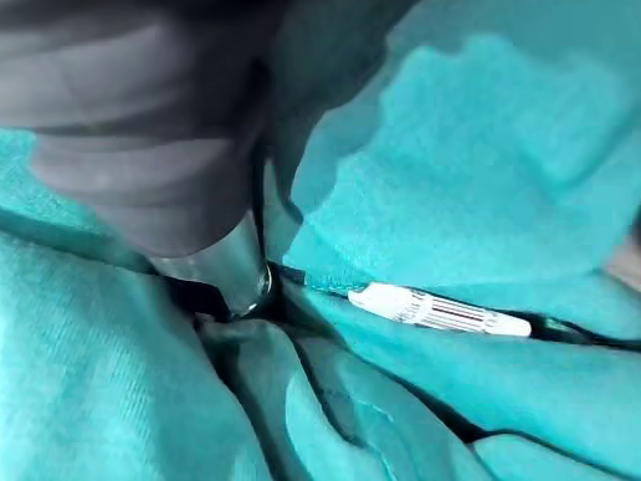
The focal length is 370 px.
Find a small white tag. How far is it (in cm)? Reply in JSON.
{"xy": [400, 303], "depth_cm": 8.7}
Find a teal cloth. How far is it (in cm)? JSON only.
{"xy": [471, 134], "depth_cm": 7.2}
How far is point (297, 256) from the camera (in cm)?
8.7
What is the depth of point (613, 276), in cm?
7.9
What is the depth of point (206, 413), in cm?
7.2
